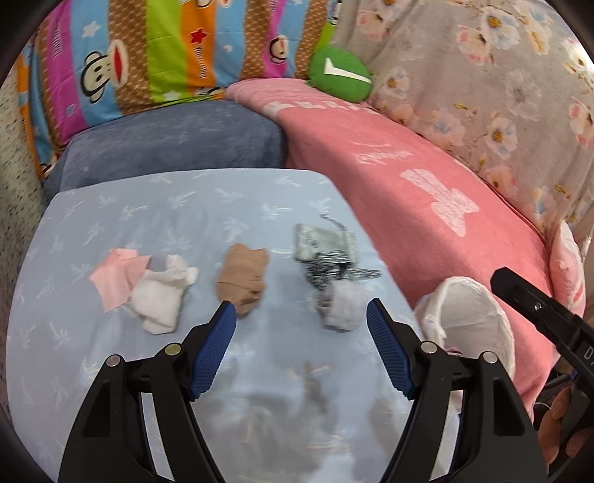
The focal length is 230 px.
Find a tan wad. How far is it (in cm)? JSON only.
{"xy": [243, 281], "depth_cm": 24.0}
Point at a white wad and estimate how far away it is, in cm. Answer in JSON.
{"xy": [163, 297], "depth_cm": 21.0}
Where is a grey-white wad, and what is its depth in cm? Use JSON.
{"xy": [342, 305], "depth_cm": 25.0}
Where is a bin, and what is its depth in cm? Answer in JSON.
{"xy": [472, 320], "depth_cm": 38.2}
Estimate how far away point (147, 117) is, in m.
0.58
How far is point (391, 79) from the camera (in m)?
0.86
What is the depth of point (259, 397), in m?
0.19
